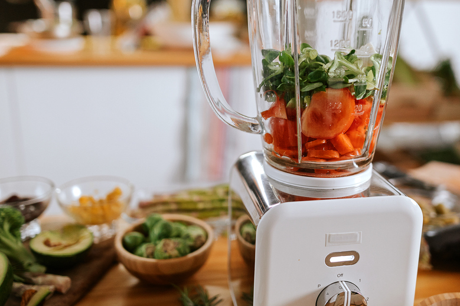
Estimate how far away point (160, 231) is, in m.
0.788
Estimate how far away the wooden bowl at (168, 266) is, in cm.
74.2
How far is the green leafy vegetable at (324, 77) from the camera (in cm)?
62.2
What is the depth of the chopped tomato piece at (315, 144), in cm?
63.4
